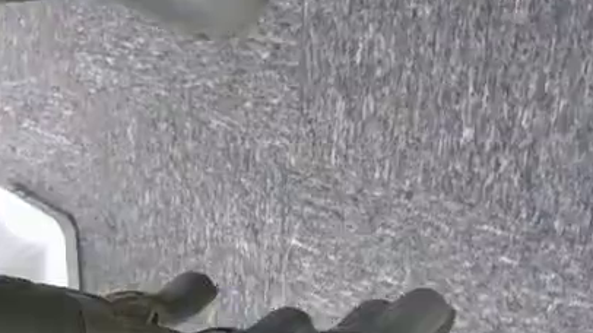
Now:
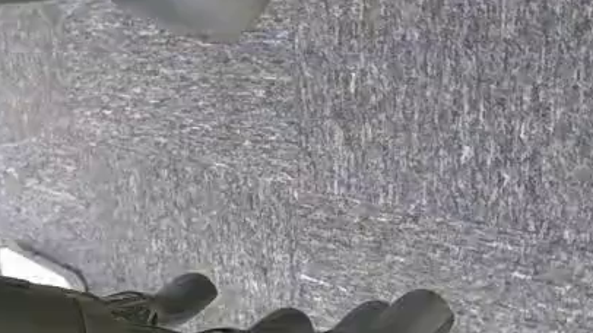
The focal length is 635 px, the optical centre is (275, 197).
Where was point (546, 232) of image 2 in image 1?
[537, 221]
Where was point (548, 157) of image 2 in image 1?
[547, 146]
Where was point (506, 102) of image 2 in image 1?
[511, 88]
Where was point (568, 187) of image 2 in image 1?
[564, 179]
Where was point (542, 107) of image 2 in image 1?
[547, 96]
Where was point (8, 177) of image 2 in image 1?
[4, 115]
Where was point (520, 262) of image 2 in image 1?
[509, 247]
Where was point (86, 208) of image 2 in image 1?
[82, 153]
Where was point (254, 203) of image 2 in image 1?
[251, 165]
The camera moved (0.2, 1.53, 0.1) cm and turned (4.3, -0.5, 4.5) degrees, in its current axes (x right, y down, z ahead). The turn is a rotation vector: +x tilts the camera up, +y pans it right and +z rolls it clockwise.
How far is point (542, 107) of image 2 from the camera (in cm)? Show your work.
Match in image 1: (547, 96)
Lens distortion: small
Corrected for the turn = (547, 96) rotated by (-4.3, 0.5, -4.5) degrees = (544, 123)
Parallax in y = 123 - 107 = 16 px
Pixels from centre = 123 - 197 = -74 px
Depth = (focal length * move down - pixels from centre * move ahead) / parallax = (635 * 1.53 - (-74) * 0.1) / 16 = (971.55 - (-7.4)) / 16 = 978.95 / 16 = 61.2 cm
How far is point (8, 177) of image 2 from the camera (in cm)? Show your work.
Match in image 1: (4, 115)
Lens distortion: small
Corrected for the turn = (4, 115) rotated by (-4.3, 0.5, -4.5) degrees = (8, 184)
Parallax in y = 184 - 177 = 7 px, too small to triangulate
Depth: about 136.5 cm
